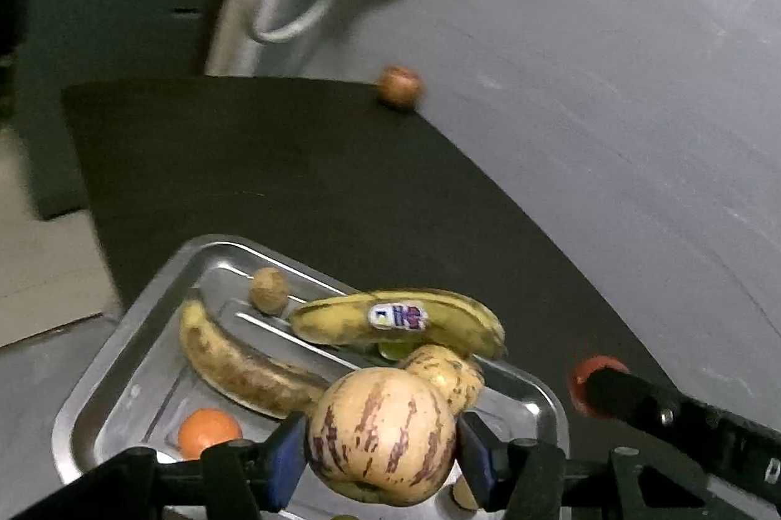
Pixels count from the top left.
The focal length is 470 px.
Sliding the walnut straight sideways out of the frame, which way is the longer trip, left or right? Right
If the brown round fruit at (x=399, y=88) and the walnut were moved into a crowded drawer, which would need the larger clear patch, the walnut or the brown round fruit at (x=399, y=88)? The brown round fruit
If someone subtracted the length of the walnut from the length of the brown round fruit at (x=399, y=88) and got a positive number, did they make an error? No
If the brown round fruit at (x=399, y=88) is dragged toward the walnut, which side of the brown round fruit at (x=399, y=88) trails, left or right? Right
Is the sign of range_to(the brown round fruit at (x=399, y=88)) minus range_to(the walnut) positive or negative? Positive
Trimming the image upward from its lower edge, which of the brown round fruit at (x=399, y=88) or the walnut is the last to be trimmed off? The brown round fruit
